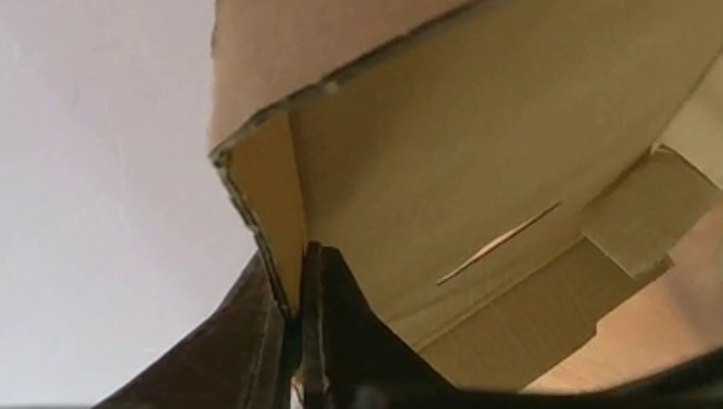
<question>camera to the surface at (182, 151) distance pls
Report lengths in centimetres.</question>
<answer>72.9 cm</answer>
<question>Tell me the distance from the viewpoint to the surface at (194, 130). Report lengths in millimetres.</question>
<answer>731 mm</answer>
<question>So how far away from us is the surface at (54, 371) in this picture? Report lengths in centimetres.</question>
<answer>70.9 cm</answer>
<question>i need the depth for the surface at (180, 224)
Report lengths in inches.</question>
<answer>28.7 in</answer>
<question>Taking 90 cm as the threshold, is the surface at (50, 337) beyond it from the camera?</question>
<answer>no</answer>
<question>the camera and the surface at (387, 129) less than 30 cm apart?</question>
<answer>yes</answer>
